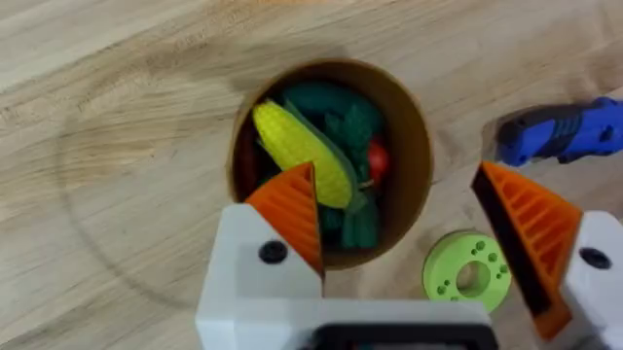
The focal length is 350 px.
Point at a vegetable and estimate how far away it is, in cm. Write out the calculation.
Position in the image: (378, 161)
Edges: (377, 137), (380, 184)
Apparent size = sqrt((380 - 377)^2 + (184 - 137)^2) = 47 px
Real size: about 4.2 cm
Depth = focal length * real size / apparent size = 350 * 4.2 / 47 = 31.3 cm
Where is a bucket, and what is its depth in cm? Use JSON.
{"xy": [414, 146], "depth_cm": 27.9}
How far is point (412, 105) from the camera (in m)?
0.25
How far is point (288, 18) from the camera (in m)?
0.31
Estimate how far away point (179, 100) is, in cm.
29.9
